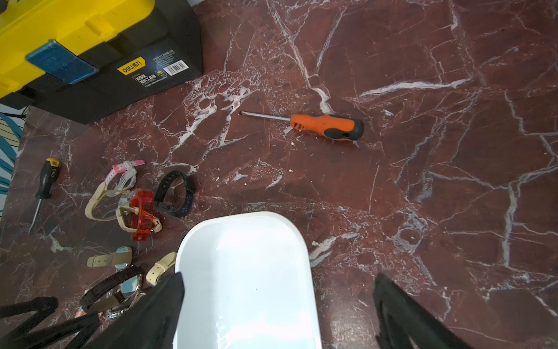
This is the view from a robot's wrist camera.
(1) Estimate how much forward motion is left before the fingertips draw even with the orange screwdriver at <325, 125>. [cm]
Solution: Estimated 20.2cm.
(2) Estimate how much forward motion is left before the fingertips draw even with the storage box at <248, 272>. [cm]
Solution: Estimated 12.2cm.
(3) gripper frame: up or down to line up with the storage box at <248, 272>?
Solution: It's down in the gripper's frame.
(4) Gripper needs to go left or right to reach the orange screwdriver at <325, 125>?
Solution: I'm going with right.
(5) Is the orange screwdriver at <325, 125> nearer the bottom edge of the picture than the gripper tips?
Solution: No.
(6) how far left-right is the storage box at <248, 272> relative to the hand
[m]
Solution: 0.037m left.
